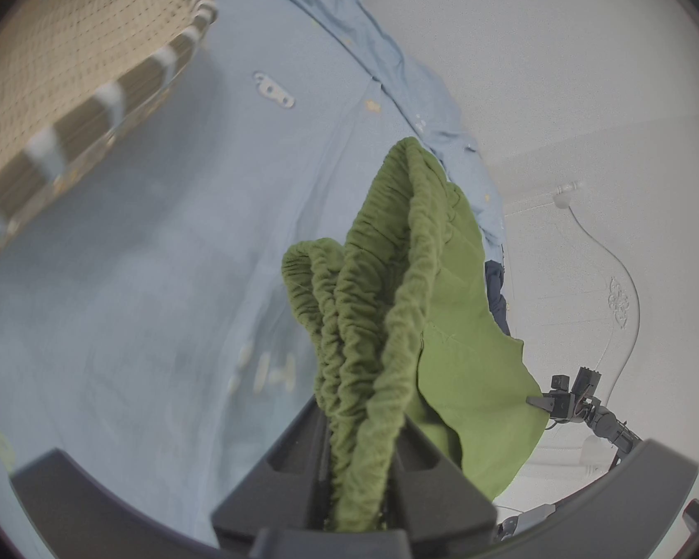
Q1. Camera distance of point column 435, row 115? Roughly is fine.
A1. around 411mm

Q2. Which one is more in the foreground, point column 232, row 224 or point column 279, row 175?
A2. point column 232, row 224

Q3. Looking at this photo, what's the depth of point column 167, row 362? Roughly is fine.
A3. around 90mm

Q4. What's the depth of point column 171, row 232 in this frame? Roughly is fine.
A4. around 101mm

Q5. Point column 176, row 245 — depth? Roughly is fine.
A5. around 103mm

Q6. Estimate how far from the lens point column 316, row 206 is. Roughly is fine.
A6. around 182mm

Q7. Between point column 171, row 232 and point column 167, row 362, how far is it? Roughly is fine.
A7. around 73mm

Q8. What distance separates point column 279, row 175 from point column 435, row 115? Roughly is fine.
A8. around 474mm

